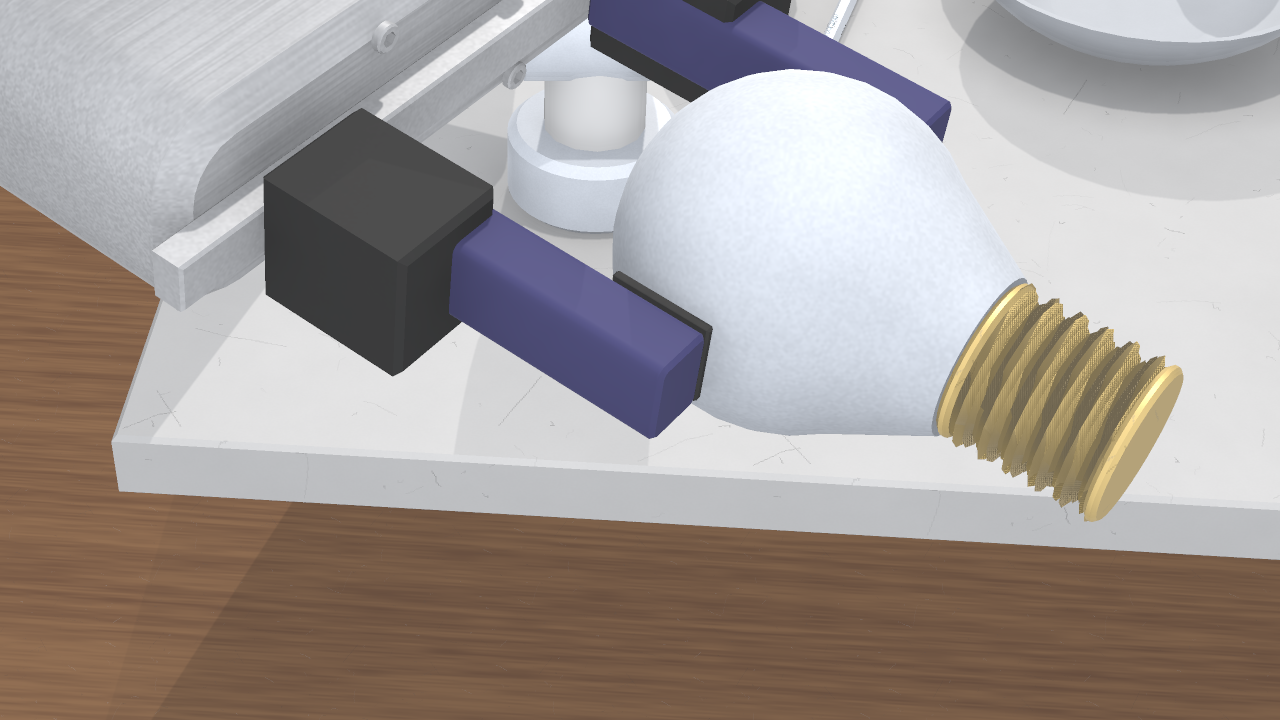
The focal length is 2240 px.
- the bulb located at (874, 289) camera range (cm): 31
- distance from camera to the point at (1123, 167) (cm): 102
- camera-to-point at (1089, 535) distance (cm): 86
- relative depth the point at (587, 172) wrt the point at (883, 131) (cm): 63
